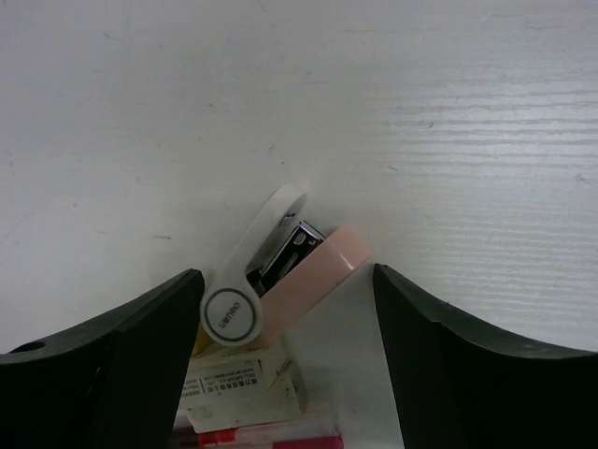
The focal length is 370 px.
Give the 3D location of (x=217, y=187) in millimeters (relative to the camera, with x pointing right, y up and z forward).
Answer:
(-37, 18, 164)

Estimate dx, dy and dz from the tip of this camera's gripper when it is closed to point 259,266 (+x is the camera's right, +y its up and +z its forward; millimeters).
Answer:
(-11, 4, -7)

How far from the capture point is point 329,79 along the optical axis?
15.0 cm

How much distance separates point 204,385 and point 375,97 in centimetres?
13.1

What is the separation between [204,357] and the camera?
0.14 meters

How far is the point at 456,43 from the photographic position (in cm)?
13.8

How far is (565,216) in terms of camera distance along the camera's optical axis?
13.4cm

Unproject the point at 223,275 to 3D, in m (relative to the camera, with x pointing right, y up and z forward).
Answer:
(-0.029, -0.018, 0.139)

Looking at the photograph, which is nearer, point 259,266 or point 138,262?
point 259,266

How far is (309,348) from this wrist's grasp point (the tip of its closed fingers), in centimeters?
3.6

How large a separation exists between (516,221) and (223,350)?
4.82 inches

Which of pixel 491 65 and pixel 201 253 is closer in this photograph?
pixel 491 65

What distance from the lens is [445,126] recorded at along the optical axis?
0.14 meters

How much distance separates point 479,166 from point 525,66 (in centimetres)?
3.9

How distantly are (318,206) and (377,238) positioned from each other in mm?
28

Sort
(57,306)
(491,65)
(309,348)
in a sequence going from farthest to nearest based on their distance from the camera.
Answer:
(57,306)
(309,348)
(491,65)

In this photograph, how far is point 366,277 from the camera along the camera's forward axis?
0.15 meters

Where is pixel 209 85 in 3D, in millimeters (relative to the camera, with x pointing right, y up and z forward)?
(-40, 62, 162)

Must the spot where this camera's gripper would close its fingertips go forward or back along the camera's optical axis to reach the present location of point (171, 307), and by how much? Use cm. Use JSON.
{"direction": "back", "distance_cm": 3.5}

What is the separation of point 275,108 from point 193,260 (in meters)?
0.08

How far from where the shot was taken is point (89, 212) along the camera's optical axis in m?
0.18

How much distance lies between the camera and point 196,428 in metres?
0.17

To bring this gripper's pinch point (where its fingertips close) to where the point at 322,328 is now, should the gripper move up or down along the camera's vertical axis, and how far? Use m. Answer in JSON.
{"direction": "down", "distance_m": 0.024}

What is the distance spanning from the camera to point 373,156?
0.15 meters

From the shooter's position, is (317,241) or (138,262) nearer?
(317,241)

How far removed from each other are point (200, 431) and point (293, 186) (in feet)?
0.39

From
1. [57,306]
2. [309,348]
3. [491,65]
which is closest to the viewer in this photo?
[491,65]
